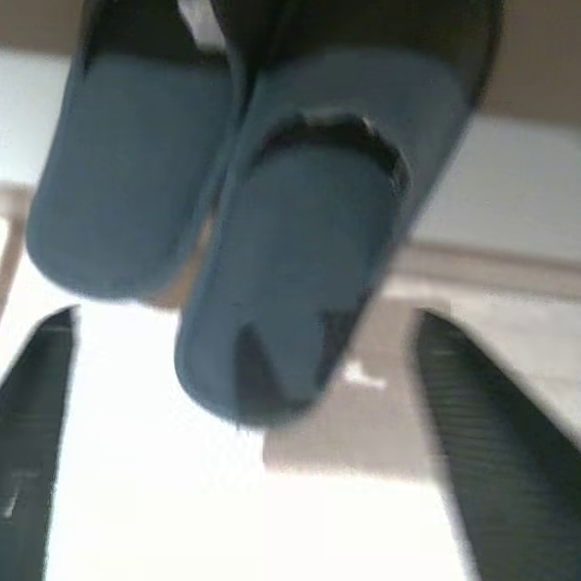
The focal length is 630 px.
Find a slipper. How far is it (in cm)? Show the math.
Pixel: (371, 78)
Edges: (234, 150), (410, 226)
Apparent size = √((410 - 234)² + (226 - 150)²) = 192 px
Physical size ≈ 9.0 cm
Depth = focal length · physical size / apparent size = 630 · 9.0 / 192 = 29.5 cm
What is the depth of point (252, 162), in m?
0.29
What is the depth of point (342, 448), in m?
0.39
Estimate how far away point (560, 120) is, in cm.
33.1
